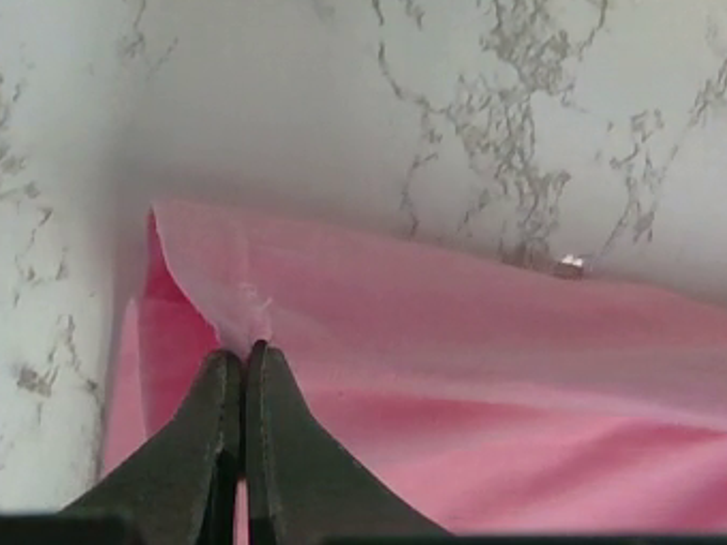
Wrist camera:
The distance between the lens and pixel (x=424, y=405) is 0.261 meters.
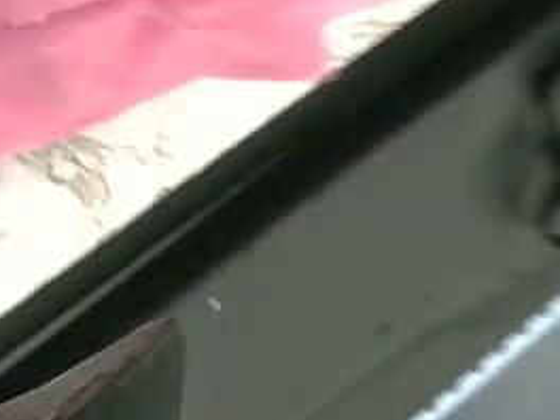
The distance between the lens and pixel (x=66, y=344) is 0.201 meters.
